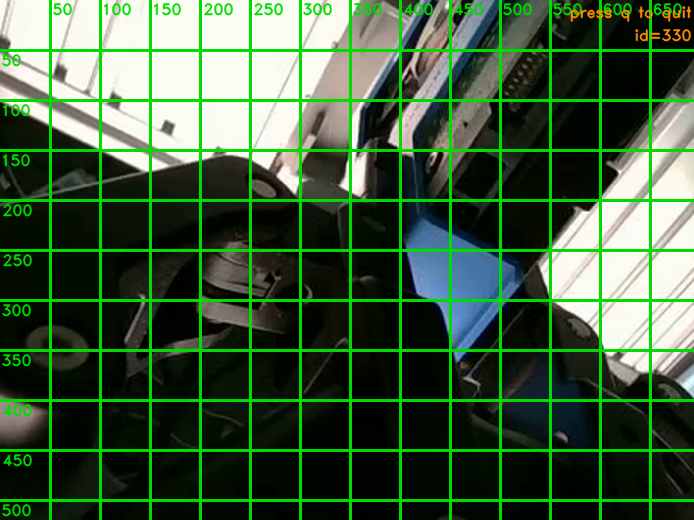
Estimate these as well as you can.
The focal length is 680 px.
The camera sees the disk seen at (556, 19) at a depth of 5 inches.
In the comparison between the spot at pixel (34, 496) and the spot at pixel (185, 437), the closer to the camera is the spot at pixel (34, 496).
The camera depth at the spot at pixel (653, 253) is 20 inches.
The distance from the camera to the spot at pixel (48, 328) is 3 inches.
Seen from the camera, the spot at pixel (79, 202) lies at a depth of 4 inches.
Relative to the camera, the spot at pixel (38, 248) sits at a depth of 3 inches.
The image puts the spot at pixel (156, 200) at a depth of 4 inches.
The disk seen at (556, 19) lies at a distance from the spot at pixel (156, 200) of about 3 inches.
